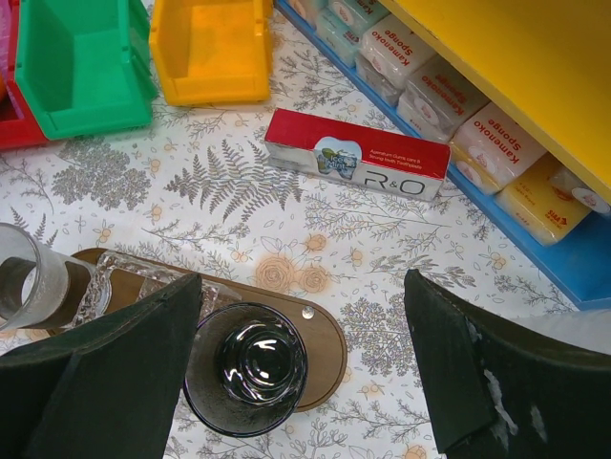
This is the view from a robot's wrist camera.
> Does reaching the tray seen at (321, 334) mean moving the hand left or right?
right
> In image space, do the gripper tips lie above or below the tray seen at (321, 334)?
above
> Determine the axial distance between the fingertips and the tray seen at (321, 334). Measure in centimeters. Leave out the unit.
7.1
